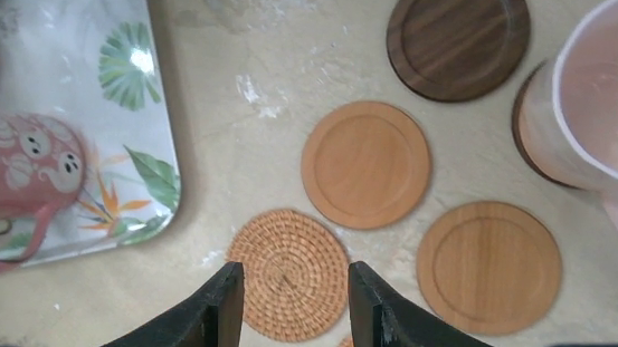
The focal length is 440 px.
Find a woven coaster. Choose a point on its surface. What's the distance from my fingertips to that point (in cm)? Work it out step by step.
Where the fingertips would meet: pixel (295, 270), depth ≈ 15.0 cm
Woven coaster: pixel (295, 261), depth ≈ 32.7 cm
Forward = object depth - fingertip depth = 32.7 - 15.0 = 17.7 cm
Right of the fingertips ≈ -0.1 cm
Down from the fingertips ≈ 1.3 cm
Straight-line distance = √(forward² + right² + down²) = √(17.7² + (-0.1)² + 1.3²) = 17.7 cm
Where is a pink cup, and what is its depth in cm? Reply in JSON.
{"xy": [5, 166], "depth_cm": 29.2}
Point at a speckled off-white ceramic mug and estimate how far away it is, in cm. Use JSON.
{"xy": [583, 122], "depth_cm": 27.4}
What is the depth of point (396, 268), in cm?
31.2
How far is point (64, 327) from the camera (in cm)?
39.5
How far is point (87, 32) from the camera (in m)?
0.363
